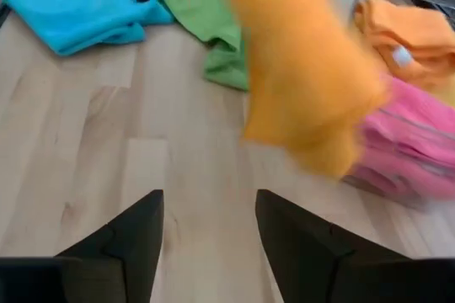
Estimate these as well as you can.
Of the two sideways gaps around the towel near <75, 24>, is the gap to the left border the larger one?
No

If air were blown at the towel near <75, 24> from the photo's middle outward, which way would the towel near <75, 24> be pushed, left or right?
Left

